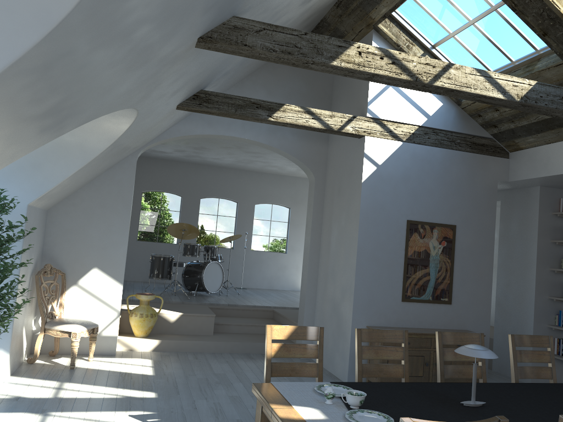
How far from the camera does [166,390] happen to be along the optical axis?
5.10 metres

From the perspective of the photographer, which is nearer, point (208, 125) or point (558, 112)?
point (558, 112)

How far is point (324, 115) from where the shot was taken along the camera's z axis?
605 centimetres

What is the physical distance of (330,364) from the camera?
21.3ft

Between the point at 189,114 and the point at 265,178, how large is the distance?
5.76 metres

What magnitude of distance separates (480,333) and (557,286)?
3.48 metres

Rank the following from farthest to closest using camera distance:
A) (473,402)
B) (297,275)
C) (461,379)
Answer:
(297,275), (461,379), (473,402)

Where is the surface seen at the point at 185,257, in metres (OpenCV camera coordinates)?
(-2.32, 1.12, 11.79)

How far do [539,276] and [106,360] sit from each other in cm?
593

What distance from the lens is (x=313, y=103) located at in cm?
736

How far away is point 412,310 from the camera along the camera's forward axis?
6.25 meters

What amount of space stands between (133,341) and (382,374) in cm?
403

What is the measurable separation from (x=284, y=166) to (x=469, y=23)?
6.13 meters

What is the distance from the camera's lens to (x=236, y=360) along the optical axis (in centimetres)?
667

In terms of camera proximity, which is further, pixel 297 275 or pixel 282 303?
pixel 297 275

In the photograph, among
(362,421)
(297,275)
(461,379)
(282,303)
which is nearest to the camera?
(362,421)

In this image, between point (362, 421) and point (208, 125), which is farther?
point (208, 125)

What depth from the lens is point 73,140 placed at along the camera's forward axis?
5.02 metres

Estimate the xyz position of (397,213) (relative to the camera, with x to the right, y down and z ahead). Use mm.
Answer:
(1484, 32, 6252)

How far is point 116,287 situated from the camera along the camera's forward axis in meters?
6.45

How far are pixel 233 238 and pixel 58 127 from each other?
7.23 m

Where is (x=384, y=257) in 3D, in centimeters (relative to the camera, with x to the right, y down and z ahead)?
(130, 59, 617)

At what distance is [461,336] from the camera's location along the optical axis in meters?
4.20
